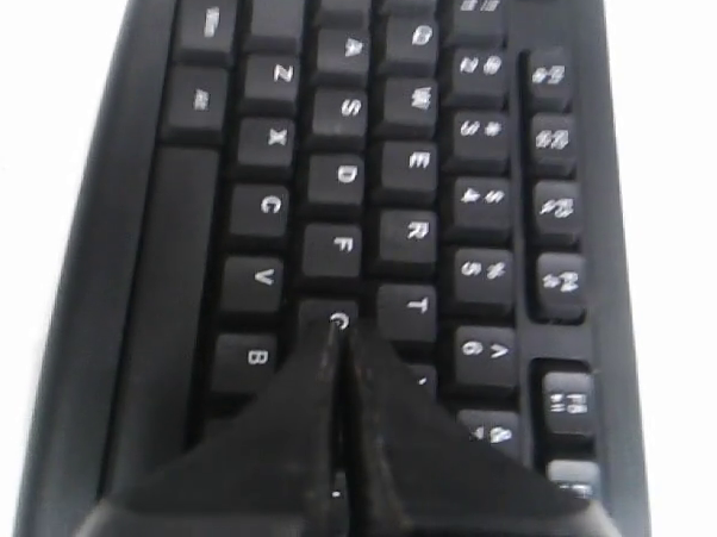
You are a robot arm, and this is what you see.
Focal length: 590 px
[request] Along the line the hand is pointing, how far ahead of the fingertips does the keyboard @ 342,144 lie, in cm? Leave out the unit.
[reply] 5.5
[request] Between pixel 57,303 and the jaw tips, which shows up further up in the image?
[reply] pixel 57,303
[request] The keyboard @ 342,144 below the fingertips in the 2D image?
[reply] no
